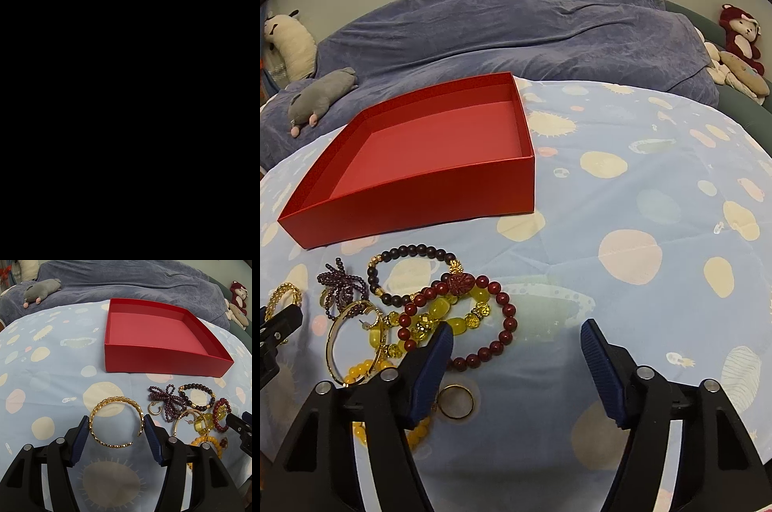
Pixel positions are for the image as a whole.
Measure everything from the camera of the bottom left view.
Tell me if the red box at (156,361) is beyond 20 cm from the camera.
no
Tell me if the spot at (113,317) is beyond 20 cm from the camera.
yes
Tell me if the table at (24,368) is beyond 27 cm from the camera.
no
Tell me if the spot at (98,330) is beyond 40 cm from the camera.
no
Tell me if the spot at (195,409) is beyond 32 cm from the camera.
no
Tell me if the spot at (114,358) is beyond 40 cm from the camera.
no
